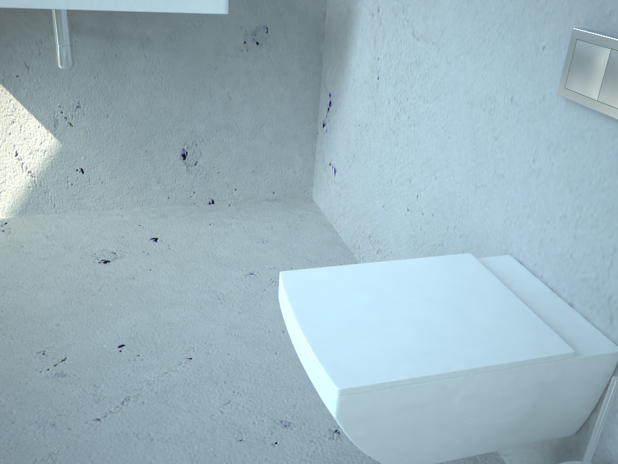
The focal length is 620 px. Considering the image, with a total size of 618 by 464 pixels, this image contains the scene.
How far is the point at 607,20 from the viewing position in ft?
2.82

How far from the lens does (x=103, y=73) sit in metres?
1.85

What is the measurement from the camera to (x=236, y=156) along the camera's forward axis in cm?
209

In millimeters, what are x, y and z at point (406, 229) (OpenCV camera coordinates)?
(242, -6, 1523)

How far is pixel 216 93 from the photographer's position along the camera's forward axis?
198 cm

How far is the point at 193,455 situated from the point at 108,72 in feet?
3.94

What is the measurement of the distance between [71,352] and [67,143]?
779 mm

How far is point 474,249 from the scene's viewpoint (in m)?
1.24

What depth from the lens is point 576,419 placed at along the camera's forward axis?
95cm

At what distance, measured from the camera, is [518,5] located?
1.04 metres

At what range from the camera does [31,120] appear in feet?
6.08

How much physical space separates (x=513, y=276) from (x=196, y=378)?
27.8 inches

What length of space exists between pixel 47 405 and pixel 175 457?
30 centimetres

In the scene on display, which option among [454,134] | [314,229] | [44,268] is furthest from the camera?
[314,229]

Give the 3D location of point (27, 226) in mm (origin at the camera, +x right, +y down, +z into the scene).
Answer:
(-870, -16, 1911)

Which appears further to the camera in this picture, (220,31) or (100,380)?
(220,31)

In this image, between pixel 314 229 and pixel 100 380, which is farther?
pixel 314 229

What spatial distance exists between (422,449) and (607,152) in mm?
497

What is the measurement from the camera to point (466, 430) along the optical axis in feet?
2.87

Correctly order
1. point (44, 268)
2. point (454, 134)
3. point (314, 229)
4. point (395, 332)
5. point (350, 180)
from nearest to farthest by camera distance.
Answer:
point (395, 332)
point (454, 134)
point (44, 268)
point (350, 180)
point (314, 229)

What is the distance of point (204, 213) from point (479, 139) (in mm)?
1126

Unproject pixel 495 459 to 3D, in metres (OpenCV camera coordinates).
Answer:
(0.36, 0.44, 1.20)

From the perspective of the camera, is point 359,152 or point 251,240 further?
point 251,240
